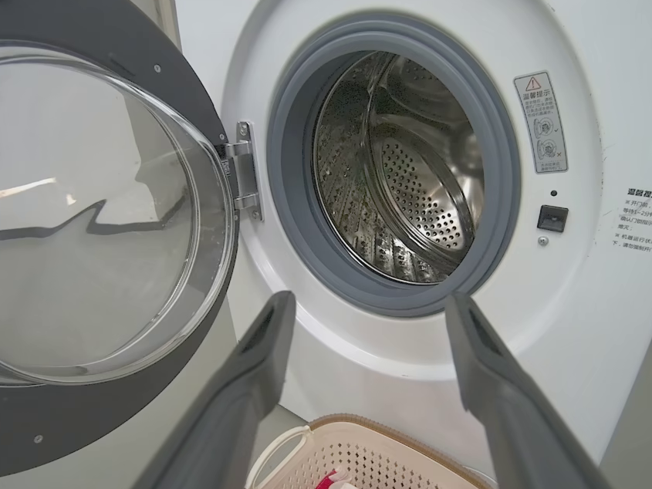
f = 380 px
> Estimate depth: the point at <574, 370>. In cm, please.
32.4 centimetres
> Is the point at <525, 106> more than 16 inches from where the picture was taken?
no
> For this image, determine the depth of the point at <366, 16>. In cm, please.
38.2 centimetres
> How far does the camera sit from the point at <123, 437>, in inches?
27.6 inches
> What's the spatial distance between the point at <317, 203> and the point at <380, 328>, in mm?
224 millimetres
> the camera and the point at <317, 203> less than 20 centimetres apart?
no
